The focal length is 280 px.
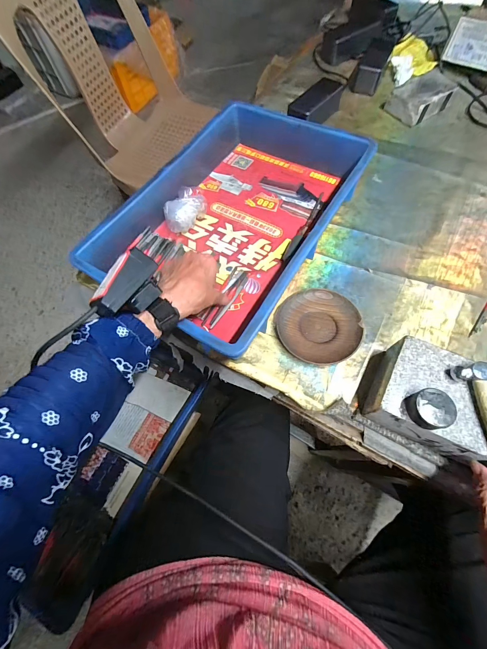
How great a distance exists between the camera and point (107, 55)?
1294mm

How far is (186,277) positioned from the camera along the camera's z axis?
32.1cm

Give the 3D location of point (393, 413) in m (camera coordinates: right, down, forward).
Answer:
(0.158, 0.093, 0.297)

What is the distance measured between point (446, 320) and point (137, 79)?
5.999 ft

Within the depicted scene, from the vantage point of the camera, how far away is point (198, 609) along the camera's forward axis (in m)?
0.23

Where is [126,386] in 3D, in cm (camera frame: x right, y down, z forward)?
(-12.0, 6.4, 29.1)

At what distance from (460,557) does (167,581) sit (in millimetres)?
346

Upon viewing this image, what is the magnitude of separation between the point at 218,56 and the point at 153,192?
187.5 centimetres

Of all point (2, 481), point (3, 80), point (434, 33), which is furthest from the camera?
point (3, 80)

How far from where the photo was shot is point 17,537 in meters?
0.18

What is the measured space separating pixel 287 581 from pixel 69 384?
28.8 centimetres

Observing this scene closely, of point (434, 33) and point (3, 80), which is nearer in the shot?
point (434, 33)

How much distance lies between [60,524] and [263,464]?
1.224ft

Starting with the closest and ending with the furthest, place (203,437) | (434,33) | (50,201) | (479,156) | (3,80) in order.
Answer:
(203,437) < (479,156) < (434,33) < (50,201) < (3,80)

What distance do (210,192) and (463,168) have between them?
469 millimetres

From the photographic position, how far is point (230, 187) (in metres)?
0.53

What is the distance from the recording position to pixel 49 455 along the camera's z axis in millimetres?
220

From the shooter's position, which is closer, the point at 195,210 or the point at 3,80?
the point at 195,210

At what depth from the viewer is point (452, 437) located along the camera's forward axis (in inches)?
11.30

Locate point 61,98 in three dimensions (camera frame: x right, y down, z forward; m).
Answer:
(-1.071, -1.334, 1.669)

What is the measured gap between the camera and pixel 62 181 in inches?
53.86

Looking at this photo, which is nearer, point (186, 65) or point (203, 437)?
point (203, 437)

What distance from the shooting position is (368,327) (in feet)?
1.34
